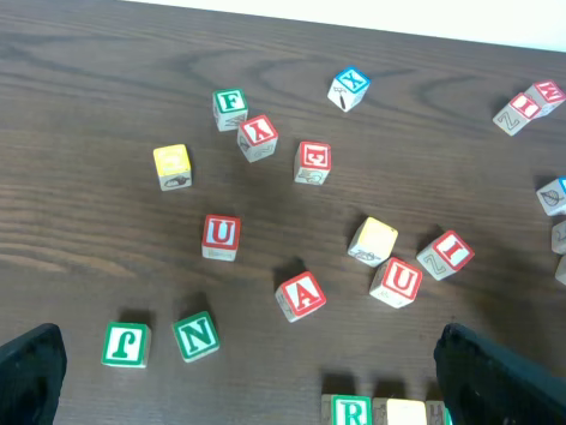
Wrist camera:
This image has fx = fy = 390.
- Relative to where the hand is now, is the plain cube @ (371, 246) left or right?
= right
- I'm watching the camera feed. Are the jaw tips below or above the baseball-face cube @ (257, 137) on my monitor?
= below
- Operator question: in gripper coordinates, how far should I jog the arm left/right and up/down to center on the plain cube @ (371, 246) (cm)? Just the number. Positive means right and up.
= [+10.9, -10.9]
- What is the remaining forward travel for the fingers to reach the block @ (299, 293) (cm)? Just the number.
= 18.6
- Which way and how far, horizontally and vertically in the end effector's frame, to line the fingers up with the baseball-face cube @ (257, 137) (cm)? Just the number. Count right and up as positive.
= [+0.9, -3.2]
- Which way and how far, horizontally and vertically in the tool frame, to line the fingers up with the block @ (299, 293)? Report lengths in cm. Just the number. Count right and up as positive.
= [+4.2, -13.0]
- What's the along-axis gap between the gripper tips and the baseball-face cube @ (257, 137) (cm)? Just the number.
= 30.1
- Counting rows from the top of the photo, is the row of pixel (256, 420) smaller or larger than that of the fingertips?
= larger
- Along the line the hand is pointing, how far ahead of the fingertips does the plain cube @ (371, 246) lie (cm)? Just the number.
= 22.5
